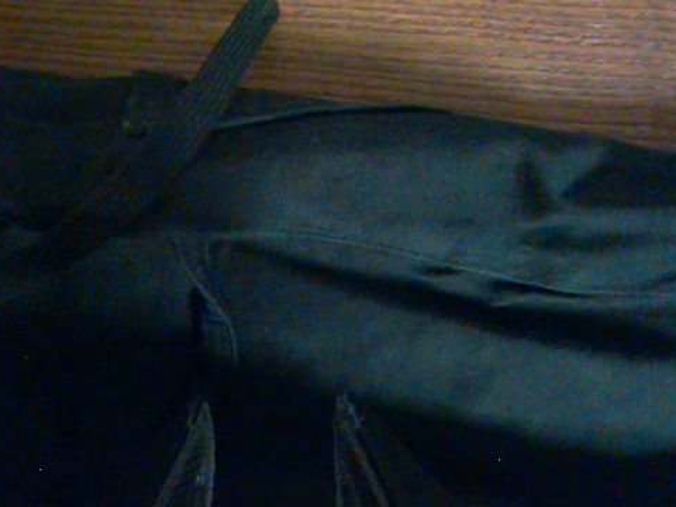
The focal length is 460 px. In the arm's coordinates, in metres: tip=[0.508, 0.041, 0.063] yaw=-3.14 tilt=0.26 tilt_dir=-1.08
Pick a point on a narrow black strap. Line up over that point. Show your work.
Narrow black strap: at (145, 171)
Where the gripper would land: (293, 330)
Error right in the image ≈ -0.032 m
Error up in the image ≈ 0.049 m
Image right, in the arm's axes = (cos(yaw), sin(yaw)) = (cos(-3.14), sin(-3.14)) = (-1.000, -0.002)
Image up, in the arm's axes = (-sin(yaw), cos(yaw)) = (0.002, -1.000)
Move = error right × image right + error up × image up = -0.032 × (-1.000, -0.002) + 0.049 × (0.002, -1.000) = (0.032, -0.049) m
Target = tip + move = (0.508, 0.041) + (0.032, -0.049) = (0.540, -0.008) m
Length of the move = √(0.032² + (-0.049)²) = 0.059 m
Already lined up (within 0.02 m)? 0.059 ≥ 0.02, so no
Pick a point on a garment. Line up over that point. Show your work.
Garment: at (447, 265)
Where the gripper would land: (293, 330)
Error right in the image ≈ 0.043 m
Error up in the image ≈ 0.023 m
Image right, in the arm's axes = (cos(yaw), sin(yaw)) = (cos(-3.14), sin(-3.14)) = (-1.000, -0.002)
Image up, in the arm's axes = (-sin(yaw), cos(yaw)) = (0.002, -1.000)
Move = error right × image right + error up × image up = 0.043 × (-1.000, -0.002) + 0.023 × (0.002, -1.000) = (-0.043, -0.023) m
Target = tip + move = (0.508, 0.041) + (-0.043, -0.023) = (0.465, 0.018) m
Length of the move = √((-0.043)² + (-0.023)²) = 0.049 m
Already lined up (within 0.02 m)? 0.049 ≥ 0.02, so no
